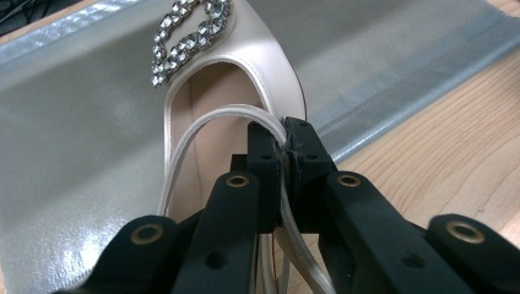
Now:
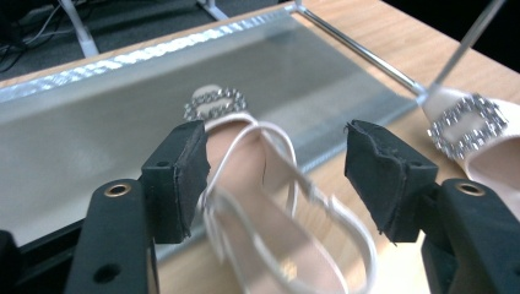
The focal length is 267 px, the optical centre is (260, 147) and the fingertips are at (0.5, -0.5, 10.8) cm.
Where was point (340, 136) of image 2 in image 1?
[416, 87]
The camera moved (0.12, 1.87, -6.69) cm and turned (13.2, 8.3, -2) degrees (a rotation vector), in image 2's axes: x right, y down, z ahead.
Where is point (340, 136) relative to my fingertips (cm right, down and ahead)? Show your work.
Same point in image 1: (416, 87)
Lens distortion: small
Corrected for the turn = (416, 87) rotated by (-13.2, -8.3, 2) degrees = (366, 156)
Shift in x = 366 − 340 = 26 px
Pixels from centre = 366 − 260 = 106 px
Depth = (focal length × move right − pixels from centre × move ahead) / shift = (267 × 0.12 − 106 × (-6.69)) / 26 = (32.04 − (-709.14)) / 26 = 741.18 / 26 = 28.5 cm
Right of the camera = (x − centre x) × depth / focal length = (340 − 260) × 28.5 / 267 = 8.5 cm
Down from the camera = (y − centre y) × depth / focal length = (136 − 147) × 28.5 / 267 = -1.2 cm
From the fingertips = (right, down, depth) − fingertips = (8.5, -1.2, 28.5) − (0.5, -0.5, 10.8) = (8.0, -0.7, 17.7) cm
Is that point where the fingertips would close? no
